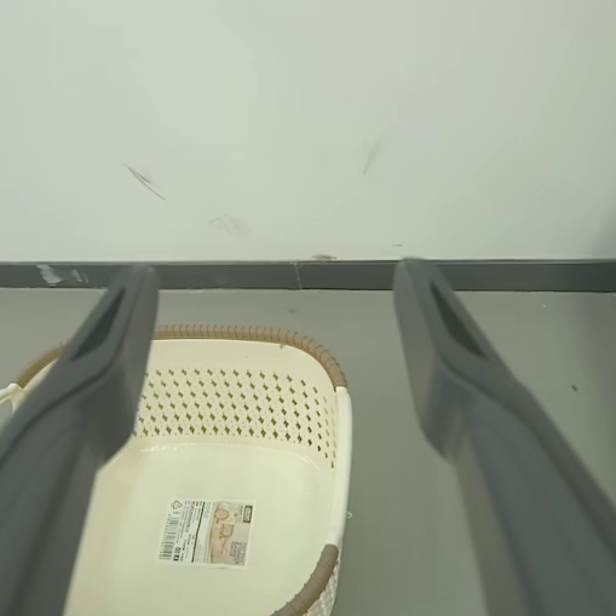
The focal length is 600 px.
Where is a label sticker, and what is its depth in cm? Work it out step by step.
Pixel: (208, 524)
Edge pixels: (163, 529), (250, 534)
Apparent span = √((250 - 163)² + (534 - 529)²) = 87 px
Actual span ≈ 7.8 cm
Depth = focal length × actual span / apparent span = 600 × 7.8 / 87 = 53.8 cm
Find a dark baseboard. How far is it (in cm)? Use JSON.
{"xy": [525, 276], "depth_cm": 61.2}
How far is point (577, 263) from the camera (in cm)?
58.3
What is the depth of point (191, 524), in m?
0.52
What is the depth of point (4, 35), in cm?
55.1
